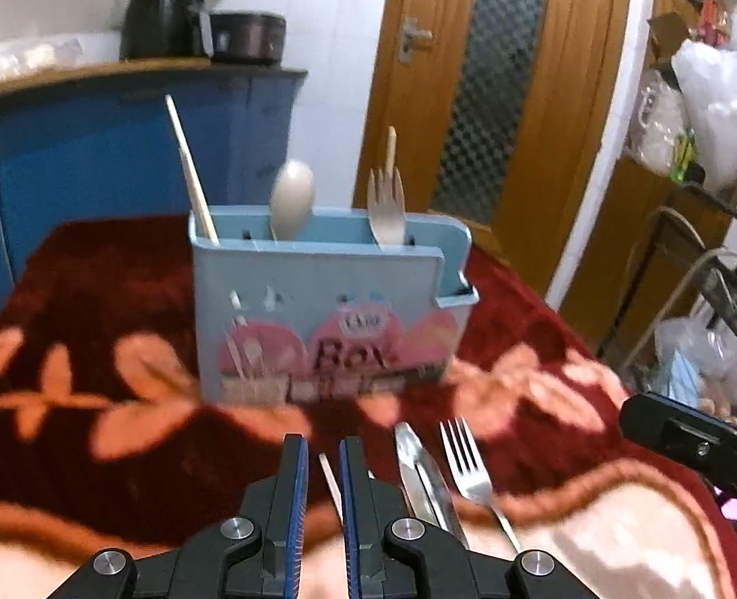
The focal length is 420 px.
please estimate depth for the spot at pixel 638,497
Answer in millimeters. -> 235 mm.
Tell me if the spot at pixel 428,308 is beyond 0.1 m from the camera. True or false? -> True.
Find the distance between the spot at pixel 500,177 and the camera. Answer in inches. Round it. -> 58 in.
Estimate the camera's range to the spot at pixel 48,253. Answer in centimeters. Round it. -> 36 cm.
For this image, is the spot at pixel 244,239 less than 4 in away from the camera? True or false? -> False.
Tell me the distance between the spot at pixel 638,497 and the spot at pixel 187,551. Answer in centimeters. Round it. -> 31 cm.
